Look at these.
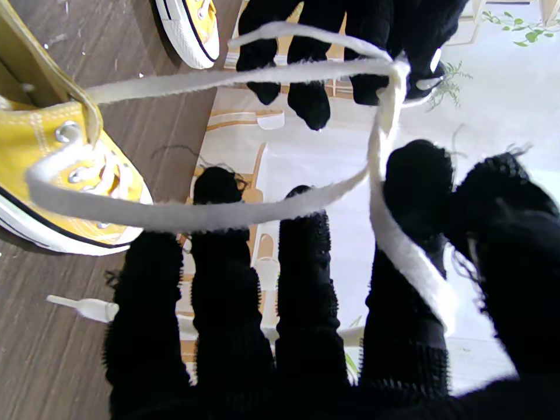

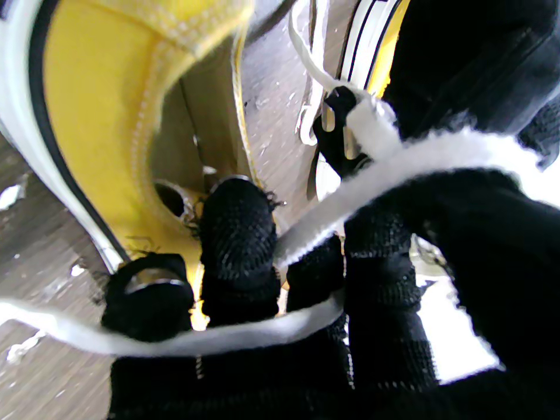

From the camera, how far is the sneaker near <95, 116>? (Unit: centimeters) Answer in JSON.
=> {"result_cm": 7.8}
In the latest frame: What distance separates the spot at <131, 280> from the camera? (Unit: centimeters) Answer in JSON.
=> {"result_cm": 8.5}
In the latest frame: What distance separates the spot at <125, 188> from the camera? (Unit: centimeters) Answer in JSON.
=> {"result_cm": 9.1}
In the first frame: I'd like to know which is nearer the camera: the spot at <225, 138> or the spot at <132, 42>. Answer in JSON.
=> {"result": "spot at <132, 42>"}
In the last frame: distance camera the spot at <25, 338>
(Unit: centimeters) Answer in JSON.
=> {"result_cm": 13.6}
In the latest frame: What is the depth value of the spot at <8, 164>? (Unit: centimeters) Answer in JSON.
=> {"result_cm": 10.4}
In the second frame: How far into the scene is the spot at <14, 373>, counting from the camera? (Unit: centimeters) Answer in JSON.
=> {"result_cm": 13.8}
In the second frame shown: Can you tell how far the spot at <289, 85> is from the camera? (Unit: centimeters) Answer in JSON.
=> {"result_cm": 25.2}
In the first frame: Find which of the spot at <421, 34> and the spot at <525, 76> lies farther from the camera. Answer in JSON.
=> {"result": "spot at <525, 76>"}
